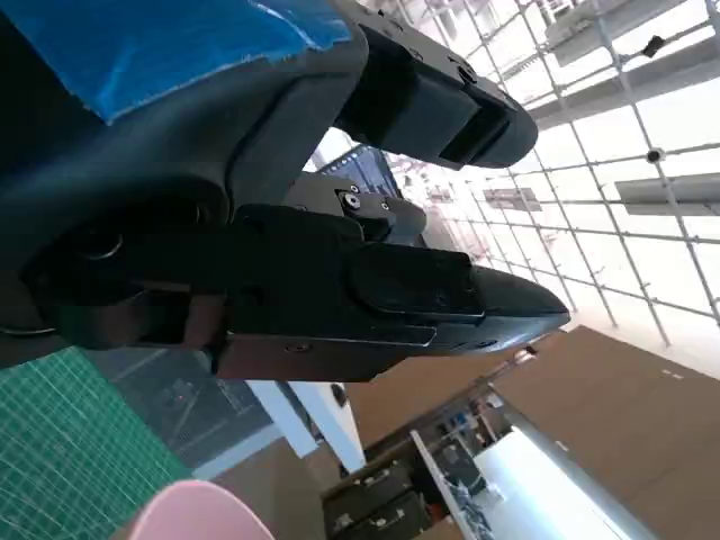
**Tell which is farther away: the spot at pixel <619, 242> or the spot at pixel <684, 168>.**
I'd go with the spot at pixel <619, 242>.

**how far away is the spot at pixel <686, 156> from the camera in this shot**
2.38 m from the camera.

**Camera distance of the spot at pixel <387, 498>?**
Around 2.65 m.

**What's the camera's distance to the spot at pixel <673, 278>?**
About 2.85 m.

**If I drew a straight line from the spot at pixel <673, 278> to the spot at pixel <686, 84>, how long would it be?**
Around 1.25 m, point to point.

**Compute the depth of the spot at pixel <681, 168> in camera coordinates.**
The depth is 2.43 m.

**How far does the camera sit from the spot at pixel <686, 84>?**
Looks like 2.19 m.

